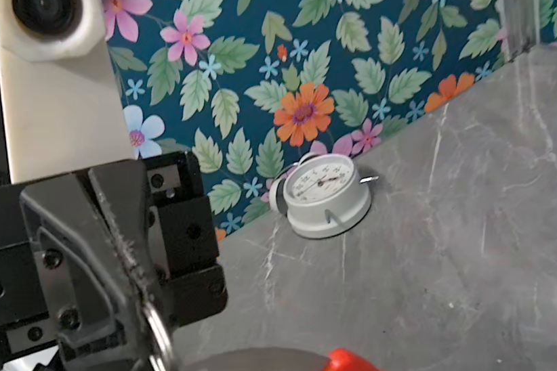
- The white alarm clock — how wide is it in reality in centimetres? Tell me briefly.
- I'd say 11.0 cm.
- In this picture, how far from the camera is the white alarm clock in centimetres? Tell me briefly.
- I'd estimate 60.5 cm.
